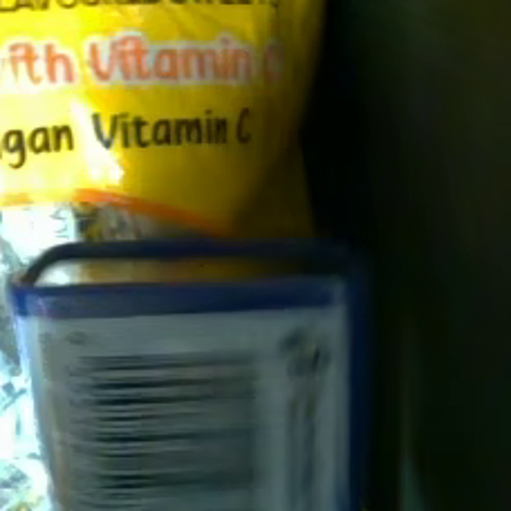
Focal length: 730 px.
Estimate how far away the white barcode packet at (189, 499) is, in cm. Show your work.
Actual size ≈ 3.3 cm
Edges: (57, 499), (357, 499)
Apparent size = 357 - 57 = 300 px
Depth = focal length * actual size / apparent size = 730 * 3.3 / 300 = 8.0 cm
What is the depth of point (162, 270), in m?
0.077
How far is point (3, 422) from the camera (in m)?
0.107
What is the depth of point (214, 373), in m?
0.074
